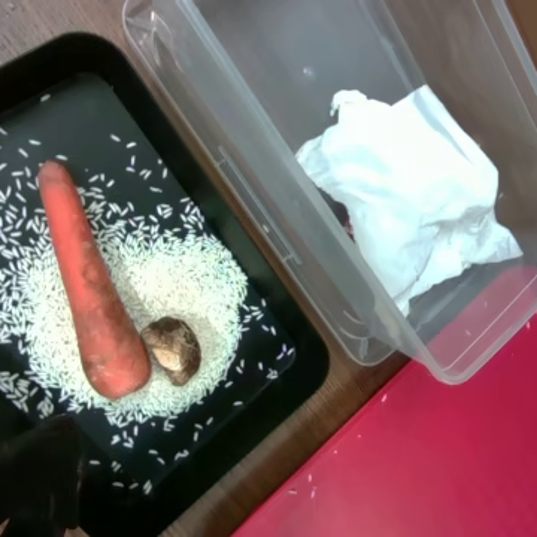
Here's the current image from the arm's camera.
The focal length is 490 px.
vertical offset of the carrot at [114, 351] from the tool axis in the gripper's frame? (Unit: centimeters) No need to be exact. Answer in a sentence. For the arm to point straight at the carrot at [114, 351], its up/down shift in gripper coordinates is 9 centimeters down.
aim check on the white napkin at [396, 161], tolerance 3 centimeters no
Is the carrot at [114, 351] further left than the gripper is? yes
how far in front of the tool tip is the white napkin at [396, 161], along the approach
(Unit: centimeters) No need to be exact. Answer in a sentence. For the fingertips to be even with the white napkin at [396, 161], the arm must advance 28 centimeters.
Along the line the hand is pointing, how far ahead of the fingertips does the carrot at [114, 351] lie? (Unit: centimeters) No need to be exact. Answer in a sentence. Projected onto the approach axis, the distance from the fingertips to the carrot at [114, 351] comes to 16 centimeters.
